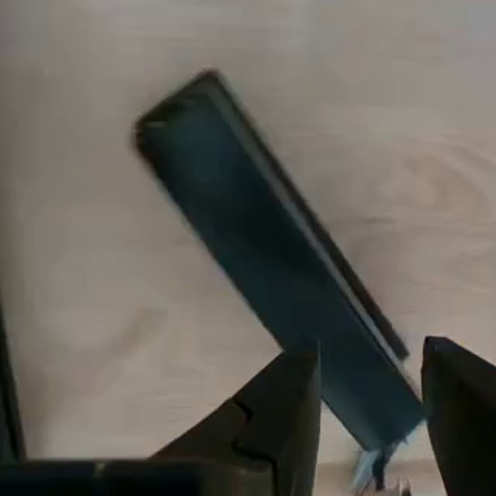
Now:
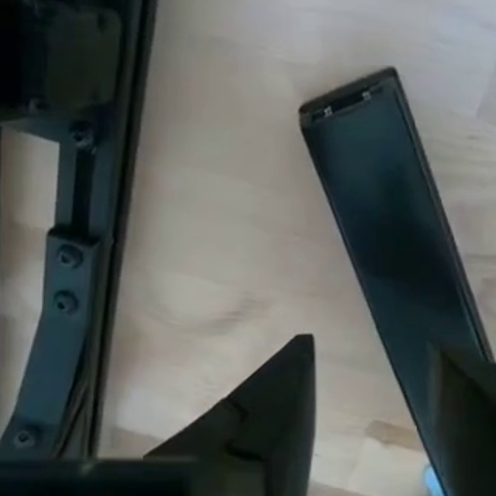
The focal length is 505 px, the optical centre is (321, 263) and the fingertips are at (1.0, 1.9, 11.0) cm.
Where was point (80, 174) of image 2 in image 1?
out of view
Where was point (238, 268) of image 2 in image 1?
[122, 289]
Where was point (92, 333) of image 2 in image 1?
out of view
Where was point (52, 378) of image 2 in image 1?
out of view
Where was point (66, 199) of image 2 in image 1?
out of view
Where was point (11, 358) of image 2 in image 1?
out of view
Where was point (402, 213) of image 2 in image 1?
[255, 200]
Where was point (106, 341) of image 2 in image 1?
[9, 394]
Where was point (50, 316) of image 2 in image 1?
out of view
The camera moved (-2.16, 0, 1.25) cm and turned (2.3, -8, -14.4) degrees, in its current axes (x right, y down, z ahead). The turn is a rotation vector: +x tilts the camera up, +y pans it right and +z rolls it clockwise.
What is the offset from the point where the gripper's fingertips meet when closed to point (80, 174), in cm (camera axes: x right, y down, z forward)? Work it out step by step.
In image 1: out of view, so can't triangulate
Estimated depth ≈ 18.3 cm
Right of the camera = (x - centre x) × depth / focal length = (80 - 321) × 18.3 / 505 = -8.7 cm
Down from the camera = (y - centre y) × depth / focal length = (174 - 263) × 18.3 / 505 = -3.2 cm
Offset = (right, down, depth) - fingertips = (-8.7, -3.2, 18.3) - (1.0, 1.9, 11.0) = (-9.7, -5.1, 7.3) cm
Would closing now pinch that exact spot? no
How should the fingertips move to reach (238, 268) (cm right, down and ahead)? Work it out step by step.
In image 1: (122, 289)
Lens distortion: small
Corrected for the turn = (122, 289) rotated by (-2.3, 8, 14.4) degrees = (196, 268)
Disparity in x = 196 - 238 = -42 px
Pixels from centre = 196 - 321 = -125 px
Depth = (focal length × move right - pixels from centre × move ahead) / disparity = (505 × (-2.16) - (-125) × 1.25) / (-42) = (-1090.8 - (-156.25)) / (-42) = -934.55 / (-42) = 22.3 cm
Right of the camera = (x - centre x) × depth / focal length = (238 - 321) × 22.3 / 505 = -3.7 cm
Down from the camera = (y - centre y) × depth / focal length = (268 - 263) × 22.3 / 505 = 0.2 cm
Offset = (right, down, depth) - fingertips = (-3.7, 0.2, 22.3) - (1.0, 1.9, 11.0) = (-4.7, -1.7, 11.3) cm
Would closing now pinch that exact spot? no
